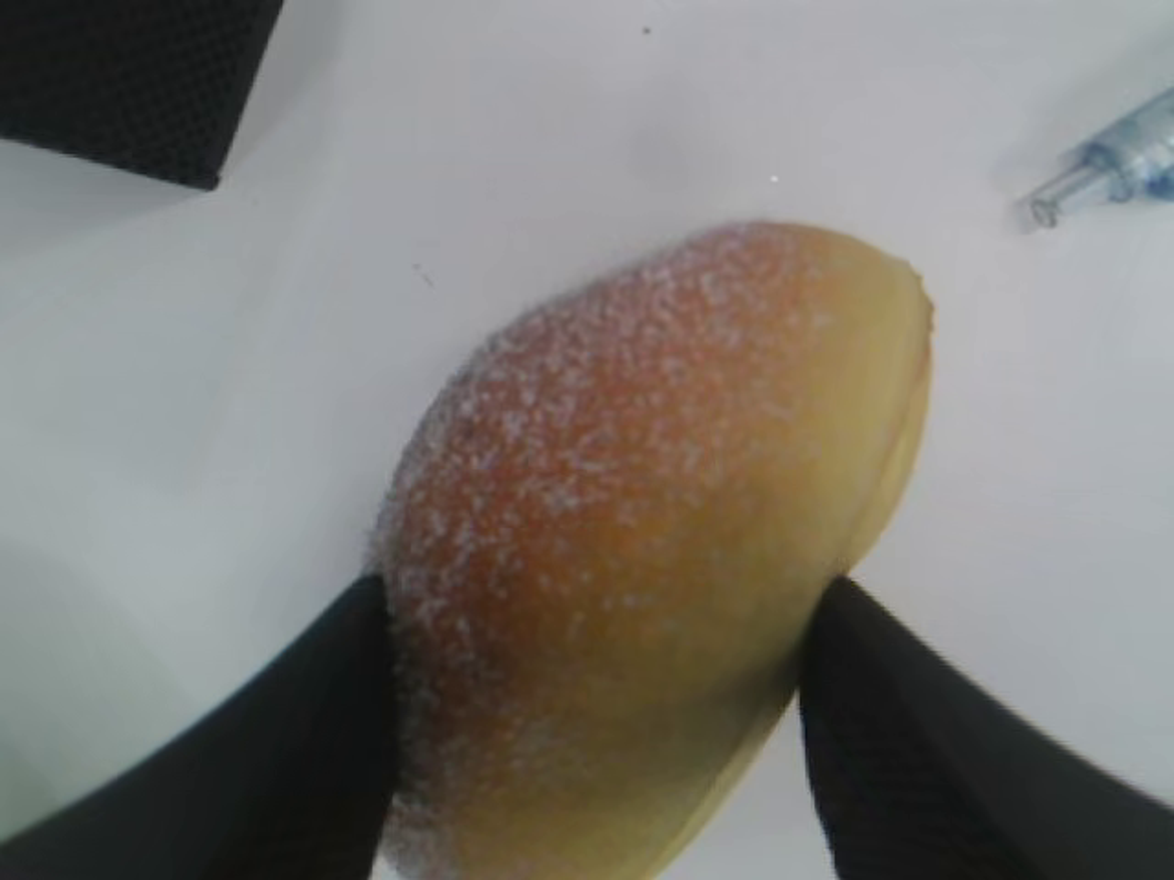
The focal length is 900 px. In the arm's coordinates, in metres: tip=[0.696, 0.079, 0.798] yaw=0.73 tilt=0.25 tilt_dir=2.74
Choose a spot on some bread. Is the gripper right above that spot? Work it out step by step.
Bread: pixel (633, 495)
Going straight down, the gripper lands at: (604, 648)
Offset right in the picture ~ 0.005 m
Offset up in the picture ~ 0.024 m
Picture right, in the arm's axes = (cos(yaw), sin(yaw)) = (cos(0.73), sin(0.73)) = (0.745, 0.667)
Picture up, in the arm's axes = (-sin(yaw), cos(yaw)) = (-0.667, 0.745)
Move = offset right * picture right + offset up * picture up = 0.005 * (0.745, 0.667) + 0.024 * (-0.667, 0.745) = (-0.012, 0.021) m
Target = tip + move = (0.696, 0.079) + (-0.012, 0.021) = (0.684, 0.100) m
Length of the move = sqrt((-0.012)**2 + 0.021**2) = 0.024 m
Lined up (within 0.02 m)? 0.024 >= 0.02, so no
